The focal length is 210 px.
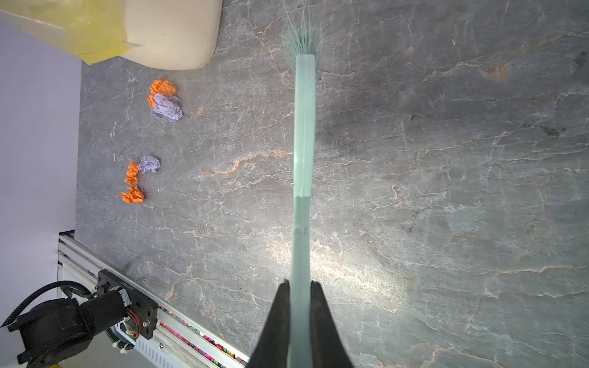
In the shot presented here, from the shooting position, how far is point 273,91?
289 mm

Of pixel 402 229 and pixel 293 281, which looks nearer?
pixel 293 281

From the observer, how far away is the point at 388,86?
23.1 cm

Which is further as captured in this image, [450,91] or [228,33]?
[228,33]

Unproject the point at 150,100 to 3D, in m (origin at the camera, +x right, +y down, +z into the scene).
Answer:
(-0.267, -0.131, 0.374)

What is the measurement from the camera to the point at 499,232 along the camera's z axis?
0.645 ft

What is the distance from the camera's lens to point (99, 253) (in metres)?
0.494

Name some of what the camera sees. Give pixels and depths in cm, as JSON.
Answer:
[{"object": "pale green plastic brush", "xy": [304, 127], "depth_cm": 10.0}]

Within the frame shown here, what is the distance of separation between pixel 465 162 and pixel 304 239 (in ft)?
0.658

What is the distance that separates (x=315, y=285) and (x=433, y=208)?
187 mm

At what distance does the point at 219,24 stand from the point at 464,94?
34.4cm

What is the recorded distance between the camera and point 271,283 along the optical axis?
0.985 feet

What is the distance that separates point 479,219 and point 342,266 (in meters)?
0.149

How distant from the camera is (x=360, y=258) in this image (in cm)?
24.8

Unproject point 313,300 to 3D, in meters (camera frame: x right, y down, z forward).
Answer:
(0.006, 0.044, 0.079)

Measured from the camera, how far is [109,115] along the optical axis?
457 millimetres

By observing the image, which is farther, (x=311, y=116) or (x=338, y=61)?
(x=338, y=61)

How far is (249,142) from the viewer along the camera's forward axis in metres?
0.308
